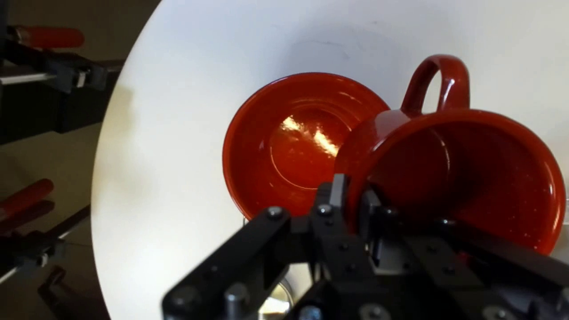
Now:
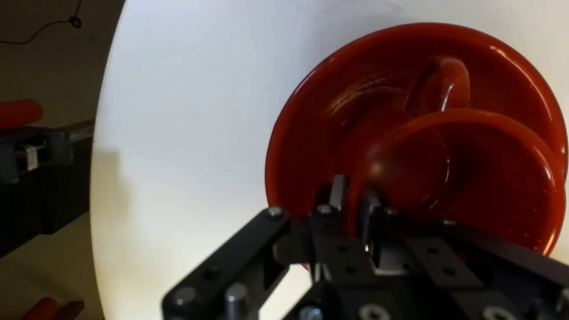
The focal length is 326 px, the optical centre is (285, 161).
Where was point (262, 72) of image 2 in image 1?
[248, 67]
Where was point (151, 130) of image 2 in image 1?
[161, 82]
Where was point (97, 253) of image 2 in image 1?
[99, 155]
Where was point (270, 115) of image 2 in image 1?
[245, 97]
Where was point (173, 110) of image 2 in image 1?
[180, 73]
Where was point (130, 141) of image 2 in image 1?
[145, 85]
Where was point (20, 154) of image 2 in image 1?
[75, 75]
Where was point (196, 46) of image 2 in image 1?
[208, 35]
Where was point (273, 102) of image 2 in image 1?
[249, 89]
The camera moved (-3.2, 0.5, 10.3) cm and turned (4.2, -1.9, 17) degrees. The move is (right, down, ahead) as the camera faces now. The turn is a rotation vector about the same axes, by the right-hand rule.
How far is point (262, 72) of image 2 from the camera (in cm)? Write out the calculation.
Match in image 1: (248, 67)
Lens distortion: small
Without the rotation = (248, 67) rotated by (-4.2, 1.9, -17) degrees = (237, 105)
Shift in y = 105 − 72 = 33 px
Pixels from centre = 105 − 161 = -56 px
Depth = (focal length × move down − pixels from centre × move ahead) ÷ shift = (326 × 0.5 − (-56) × 10.3) ÷ 33 = (163 − (-576.8)) ÷ 33 = 739.8 ÷ 33 = 22.4 cm
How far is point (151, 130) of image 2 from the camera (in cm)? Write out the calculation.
Match in image 1: (161, 82)
Lens distortion: small
Without the rotation = (161, 82) rotated by (-4.2, 1.9, -17) degrees = (161, 144)
Shift in y = 144 − 130 = 14 px
Pixels from centre = 144 − 161 = -17 px
Depth = (focal length × move down − pixels from centre × move ahead) ÷ shift = (326 × 0.5 − (-17) × 10.3) ÷ 14 = (163 − (-175.1)) ÷ 14 = 338.1 ÷ 14 = 24.2 cm
